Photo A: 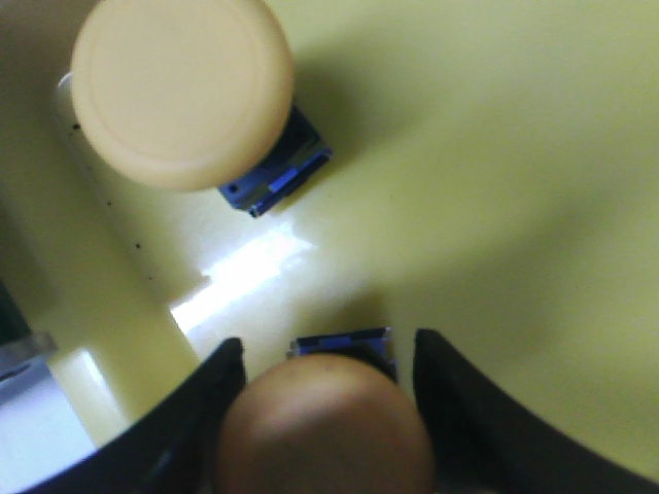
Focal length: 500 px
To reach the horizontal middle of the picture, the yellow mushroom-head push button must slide right.
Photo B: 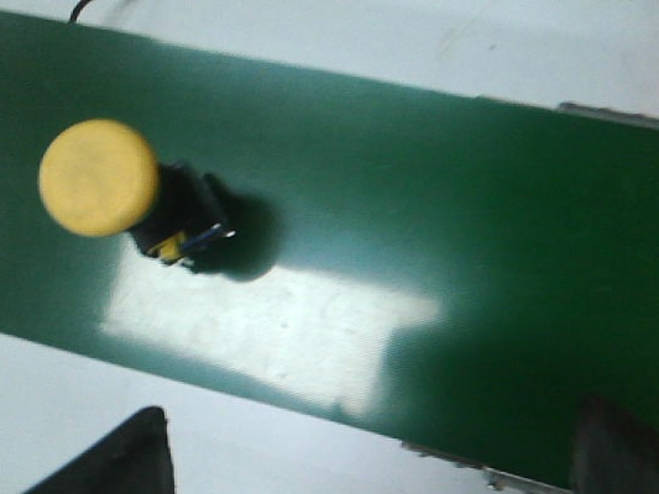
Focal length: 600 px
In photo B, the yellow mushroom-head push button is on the left.
